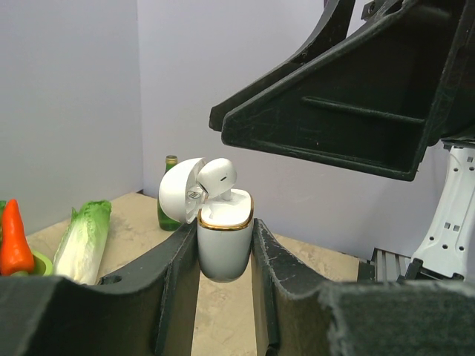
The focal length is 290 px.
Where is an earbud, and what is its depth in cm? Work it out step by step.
Position in the image: (217, 178)
Opposite edges: (213, 196), (219, 158)
Apparent size = √((219 - 213)² + (196 - 158)²) = 38 px
Actual size ≈ 1.7 cm
Distance = focal length · actual size / apparent size = 290 · 1.7 / 38 = 13.0 cm
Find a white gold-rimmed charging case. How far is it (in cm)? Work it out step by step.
Position in the image: (225, 222)
Opposite edges: (181, 162), (247, 266)
Apparent size = √((247 - 181)² + (266 - 162)²) = 123 px
Actual size ≈ 5.1 cm
Distance = focal length · actual size / apparent size = 290 · 5.1 / 123 = 12.0 cm
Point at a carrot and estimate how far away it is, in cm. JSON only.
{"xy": [15, 252], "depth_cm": 44.1}
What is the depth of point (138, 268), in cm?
8.4
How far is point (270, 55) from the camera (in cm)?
68.8
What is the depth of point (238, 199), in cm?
12.4
